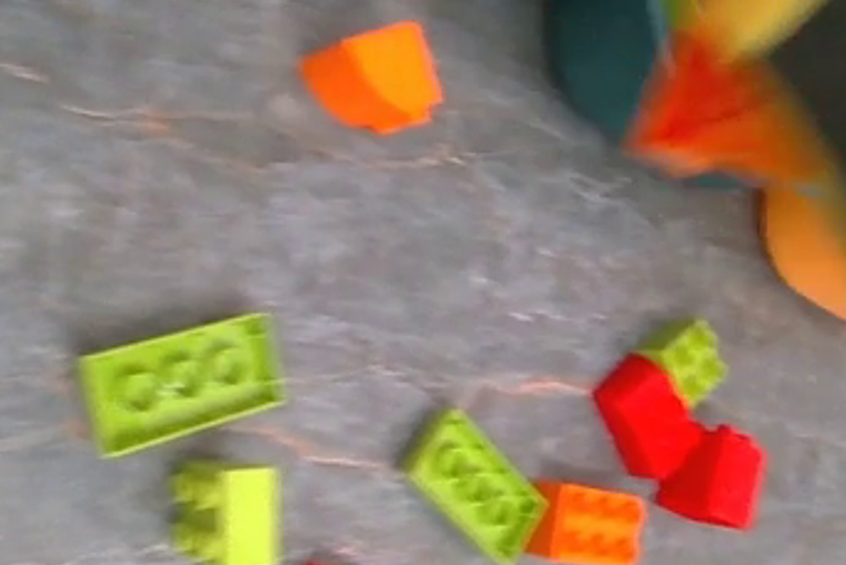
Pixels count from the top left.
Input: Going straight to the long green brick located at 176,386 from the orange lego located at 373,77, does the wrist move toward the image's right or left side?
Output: left
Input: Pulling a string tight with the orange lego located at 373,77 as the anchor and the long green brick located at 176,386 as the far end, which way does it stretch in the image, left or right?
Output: left
